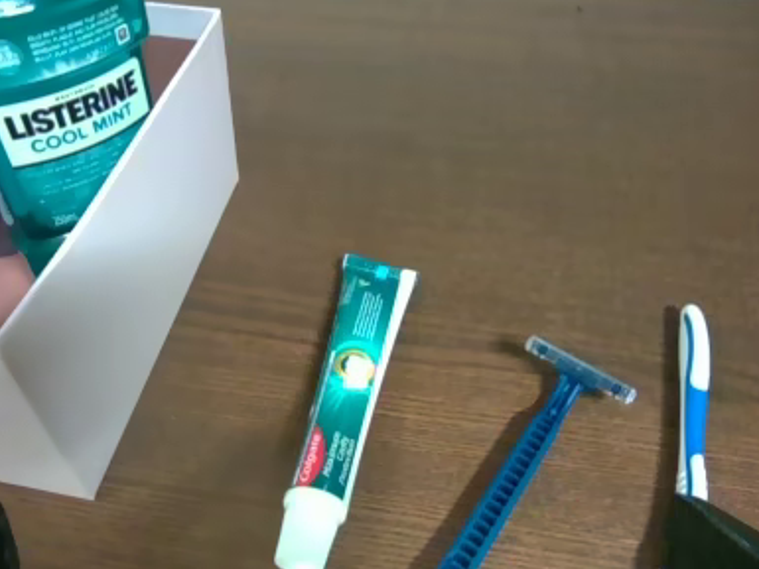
> Tell me how far into the scene the toothpaste tube at x=347, y=404 sits, measured from the camera.
around 23.4 cm
> In the end effector's frame, what displacement reaches the green mouthwash bottle at x=52, y=87?
9.5 cm to the left / 4.7 cm up / 16.0 cm forward
> How far forward, along the gripper's axis, is the toothbrush at x=692, y=394 from the tips of the jaws?
around 13.9 cm
> how far left-right is the toothbrush at x=692, y=394 relative to the hand
14.3 cm to the right
> Distance from the jaw tips to the blue razor at x=515, y=467 along the approach axis?
around 11.4 cm
